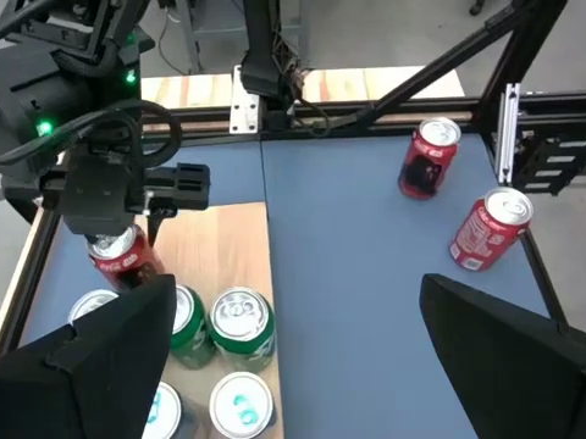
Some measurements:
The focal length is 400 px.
Looking at pixel (x=241, y=251) and pixel (x=536, y=415), the camera sits closer to pixel (x=536, y=415).
Of the two, pixel (x=403, y=54) and pixel (x=9, y=315), the farther is pixel (x=403, y=54).
The picture puts pixel (x=73, y=81) at a depth of 10.2 inches.
